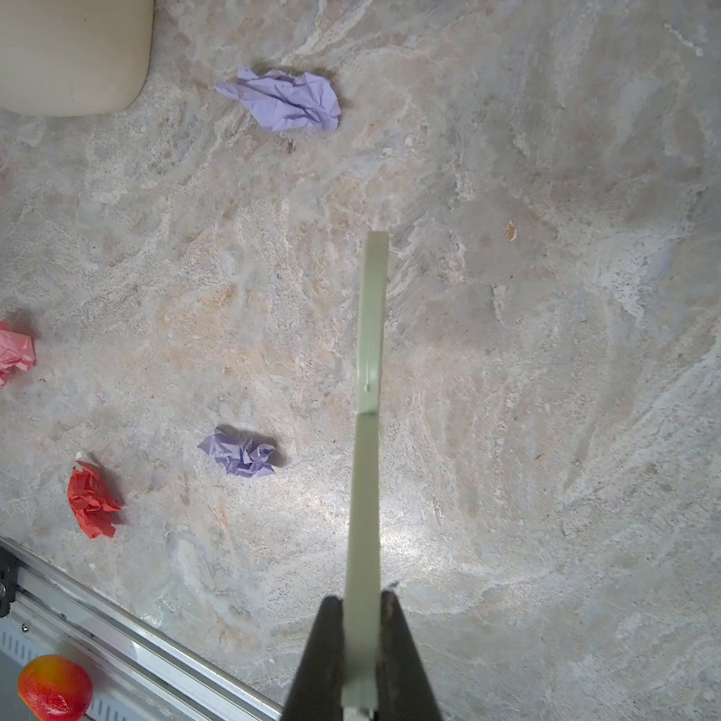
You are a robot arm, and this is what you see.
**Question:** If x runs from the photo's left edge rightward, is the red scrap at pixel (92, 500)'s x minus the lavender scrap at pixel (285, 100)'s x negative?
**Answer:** yes

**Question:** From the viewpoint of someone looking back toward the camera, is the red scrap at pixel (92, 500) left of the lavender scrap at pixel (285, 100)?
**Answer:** no

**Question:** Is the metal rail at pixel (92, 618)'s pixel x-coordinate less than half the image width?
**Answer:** yes

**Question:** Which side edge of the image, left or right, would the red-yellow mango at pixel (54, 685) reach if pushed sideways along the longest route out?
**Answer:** right

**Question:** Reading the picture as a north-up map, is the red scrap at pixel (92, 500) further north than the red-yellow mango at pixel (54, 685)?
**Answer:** yes

